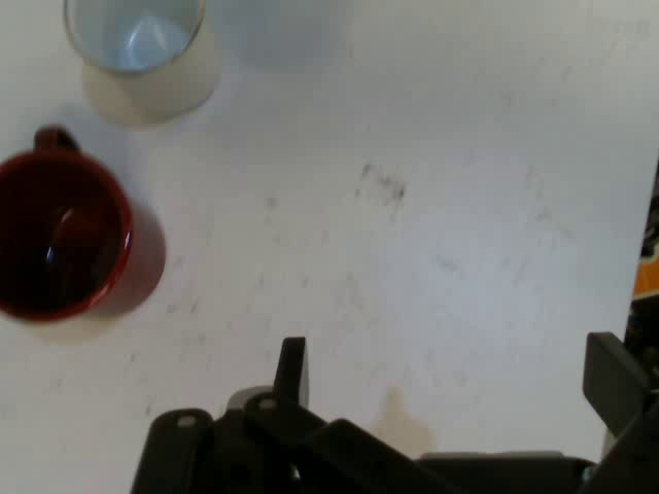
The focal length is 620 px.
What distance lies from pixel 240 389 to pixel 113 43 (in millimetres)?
263

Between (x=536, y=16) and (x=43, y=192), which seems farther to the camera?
(x=536, y=16)

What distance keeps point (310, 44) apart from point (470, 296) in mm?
218

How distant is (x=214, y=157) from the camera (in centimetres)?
45.4

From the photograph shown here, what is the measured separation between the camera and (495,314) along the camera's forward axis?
0.427m

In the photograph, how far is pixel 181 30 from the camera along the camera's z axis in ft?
1.525

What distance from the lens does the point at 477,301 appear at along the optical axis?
429mm

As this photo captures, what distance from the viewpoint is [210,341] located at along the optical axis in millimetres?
434

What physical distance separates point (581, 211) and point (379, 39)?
7.50 inches

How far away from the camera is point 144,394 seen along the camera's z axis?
43.0 centimetres

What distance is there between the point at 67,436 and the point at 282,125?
0.864 ft

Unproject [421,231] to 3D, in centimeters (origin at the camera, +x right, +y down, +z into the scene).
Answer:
(6.4, -1.1, 43.8)

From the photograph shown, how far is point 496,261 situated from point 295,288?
0.142 m

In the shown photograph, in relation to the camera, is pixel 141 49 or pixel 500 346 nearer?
pixel 500 346

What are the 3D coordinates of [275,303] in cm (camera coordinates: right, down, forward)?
(-3.8, 4.0, 43.6)

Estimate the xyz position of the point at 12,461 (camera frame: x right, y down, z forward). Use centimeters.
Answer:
(-21.6, 14.7, 42.7)

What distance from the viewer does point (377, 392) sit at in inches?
16.65

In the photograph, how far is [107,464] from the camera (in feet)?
1.391

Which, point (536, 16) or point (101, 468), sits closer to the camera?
point (101, 468)

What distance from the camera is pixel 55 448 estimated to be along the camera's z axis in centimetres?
42.7

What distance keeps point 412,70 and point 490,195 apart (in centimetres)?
10.8
